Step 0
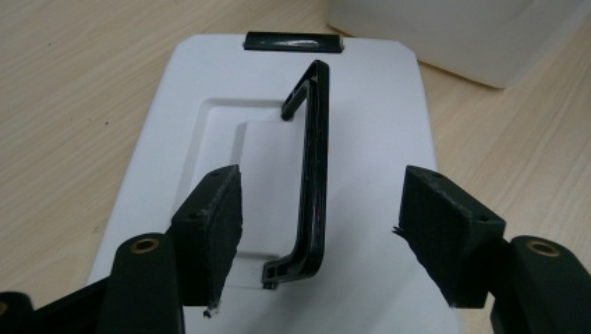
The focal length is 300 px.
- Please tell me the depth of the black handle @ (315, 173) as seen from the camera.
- Around 11.8 cm
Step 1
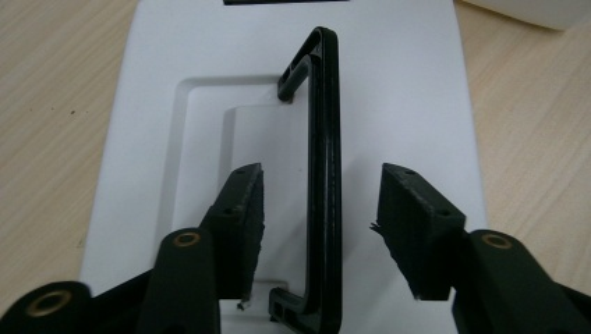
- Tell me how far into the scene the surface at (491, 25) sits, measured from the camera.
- Around 17.7 cm
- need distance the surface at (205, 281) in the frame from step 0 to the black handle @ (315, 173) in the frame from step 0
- Around 6.0 cm
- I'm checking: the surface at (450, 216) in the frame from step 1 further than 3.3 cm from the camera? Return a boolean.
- True
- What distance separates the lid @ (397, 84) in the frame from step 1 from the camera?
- Around 14.5 cm
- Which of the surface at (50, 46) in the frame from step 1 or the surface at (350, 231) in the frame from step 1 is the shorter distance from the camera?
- The surface at (350, 231) in the frame from step 1
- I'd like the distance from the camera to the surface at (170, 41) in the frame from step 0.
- Around 25.9 cm
